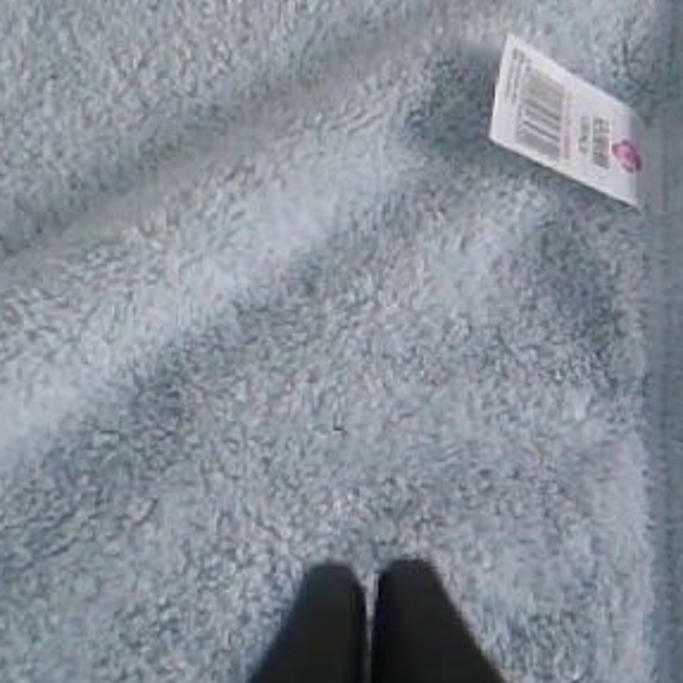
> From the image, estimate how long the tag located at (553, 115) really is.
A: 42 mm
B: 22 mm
A
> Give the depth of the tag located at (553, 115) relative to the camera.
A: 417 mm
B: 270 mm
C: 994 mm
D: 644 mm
B
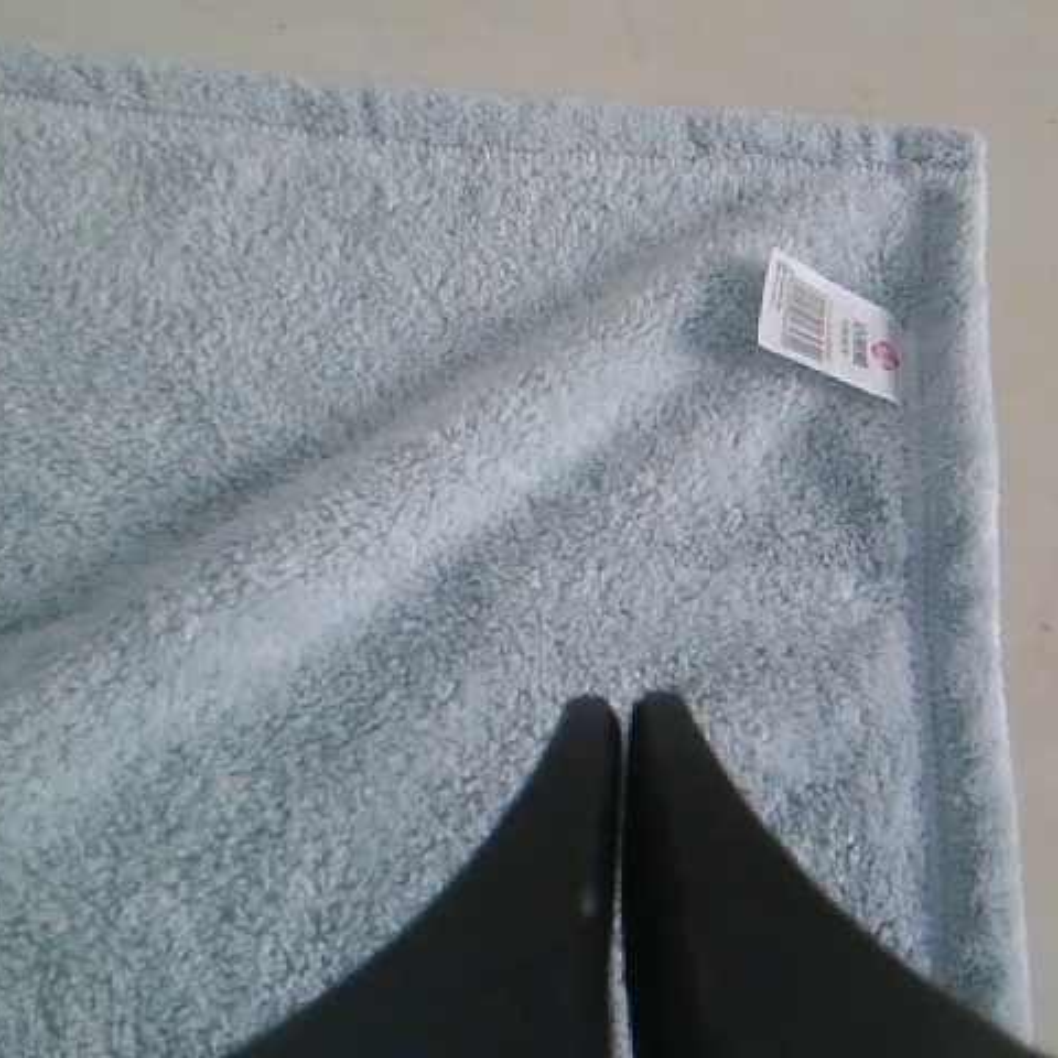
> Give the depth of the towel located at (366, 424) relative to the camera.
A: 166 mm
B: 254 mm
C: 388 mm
B
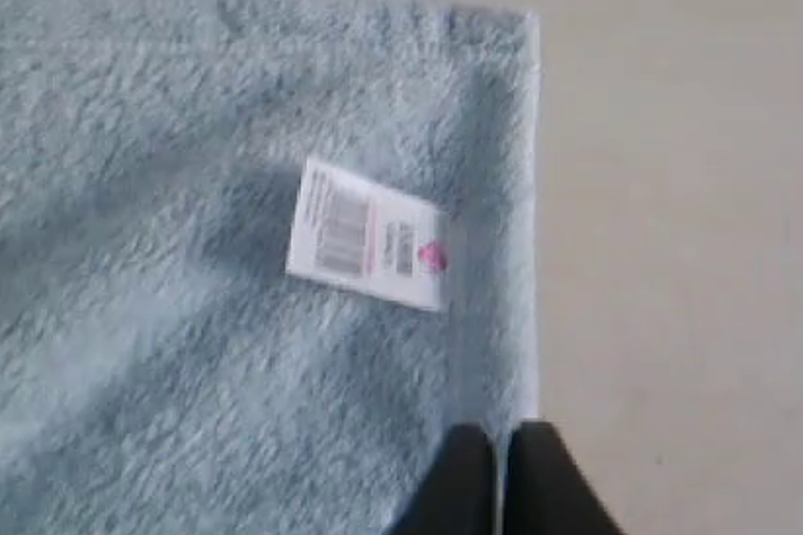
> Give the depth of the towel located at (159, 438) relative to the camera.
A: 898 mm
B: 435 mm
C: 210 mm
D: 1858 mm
C
